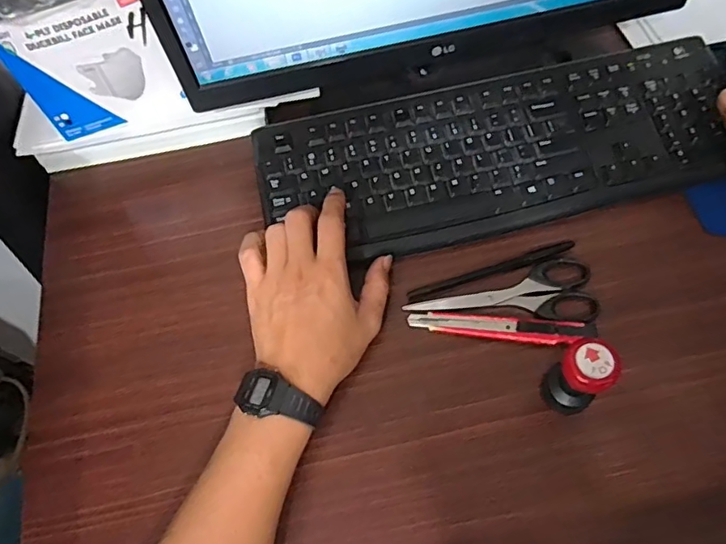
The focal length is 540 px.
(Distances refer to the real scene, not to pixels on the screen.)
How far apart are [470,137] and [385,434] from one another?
0.274m

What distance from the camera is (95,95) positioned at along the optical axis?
47.0 centimetres

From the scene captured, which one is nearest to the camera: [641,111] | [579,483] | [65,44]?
[579,483]

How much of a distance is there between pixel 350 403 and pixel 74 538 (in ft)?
0.717

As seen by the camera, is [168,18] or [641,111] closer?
[168,18]

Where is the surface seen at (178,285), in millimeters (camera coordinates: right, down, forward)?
(-163, 12, 476)

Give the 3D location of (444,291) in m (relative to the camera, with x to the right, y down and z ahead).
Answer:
(0.069, 0.017, 0.450)

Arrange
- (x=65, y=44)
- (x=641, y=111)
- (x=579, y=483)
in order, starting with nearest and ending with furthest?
(x=579, y=483)
(x=65, y=44)
(x=641, y=111)

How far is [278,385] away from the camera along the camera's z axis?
0.372 metres

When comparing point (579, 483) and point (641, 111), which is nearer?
point (579, 483)

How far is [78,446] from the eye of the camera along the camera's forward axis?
1.355 feet

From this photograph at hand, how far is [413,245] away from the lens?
1.519ft

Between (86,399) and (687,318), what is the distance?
19.26 inches

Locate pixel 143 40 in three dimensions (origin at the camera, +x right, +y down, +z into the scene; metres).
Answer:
(-0.179, -0.189, 0.446)

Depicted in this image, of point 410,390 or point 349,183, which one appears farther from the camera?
point 349,183

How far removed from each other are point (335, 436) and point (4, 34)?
1.271 ft

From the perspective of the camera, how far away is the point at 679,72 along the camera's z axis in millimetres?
505

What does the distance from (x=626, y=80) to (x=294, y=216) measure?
34.1 cm

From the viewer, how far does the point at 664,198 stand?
46.7cm

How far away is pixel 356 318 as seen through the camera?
0.409 m

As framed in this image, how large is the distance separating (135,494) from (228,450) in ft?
0.314

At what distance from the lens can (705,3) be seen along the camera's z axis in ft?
2.342

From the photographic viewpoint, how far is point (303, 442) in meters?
0.370
